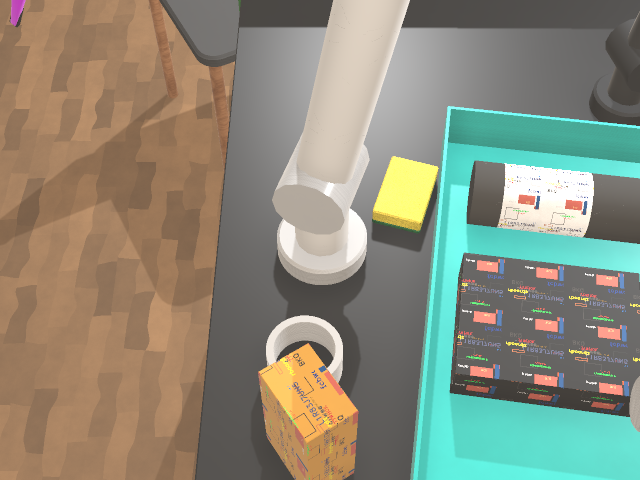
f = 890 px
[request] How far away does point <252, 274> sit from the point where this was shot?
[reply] approx. 1.21 m
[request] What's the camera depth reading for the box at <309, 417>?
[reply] approx. 0.90 m
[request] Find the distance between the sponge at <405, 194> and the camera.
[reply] approx. 1.25 m
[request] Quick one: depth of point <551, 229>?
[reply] approx. 1.19 m
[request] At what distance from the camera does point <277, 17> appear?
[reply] approx. 1.50 m
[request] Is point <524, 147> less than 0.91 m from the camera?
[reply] no
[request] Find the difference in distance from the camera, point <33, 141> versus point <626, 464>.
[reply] approx. 1.21 m
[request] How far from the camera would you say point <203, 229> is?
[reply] approx. 2.10 m
